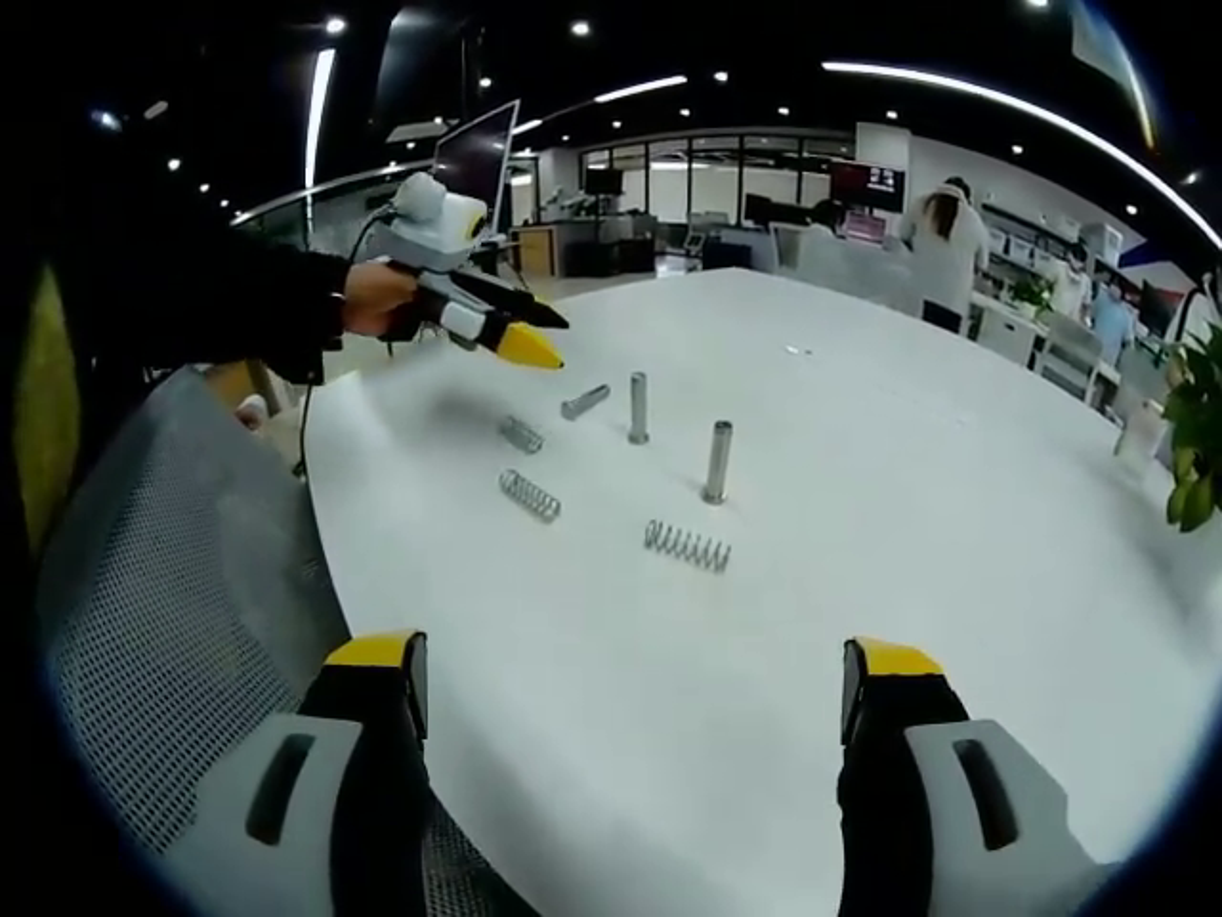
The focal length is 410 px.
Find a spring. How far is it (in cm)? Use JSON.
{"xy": [701, 553], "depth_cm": 23.4}
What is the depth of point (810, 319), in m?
0.661
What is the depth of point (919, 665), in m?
0.065
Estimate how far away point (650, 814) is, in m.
0.118
